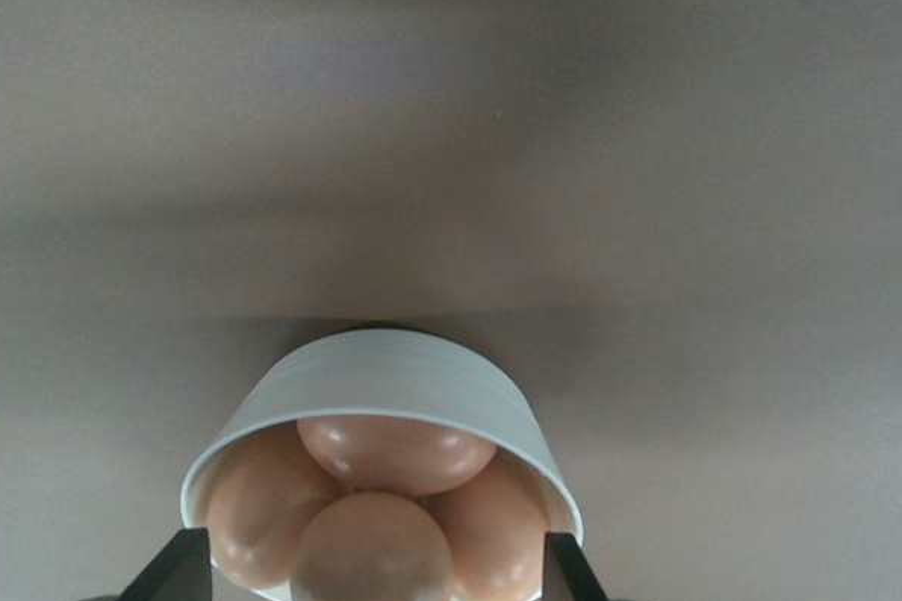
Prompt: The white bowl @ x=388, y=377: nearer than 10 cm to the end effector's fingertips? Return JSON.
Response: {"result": true}

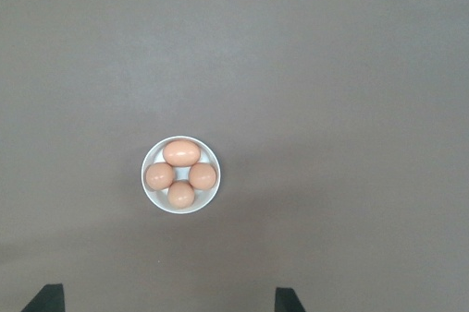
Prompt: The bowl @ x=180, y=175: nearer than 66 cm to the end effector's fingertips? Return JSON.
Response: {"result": true}

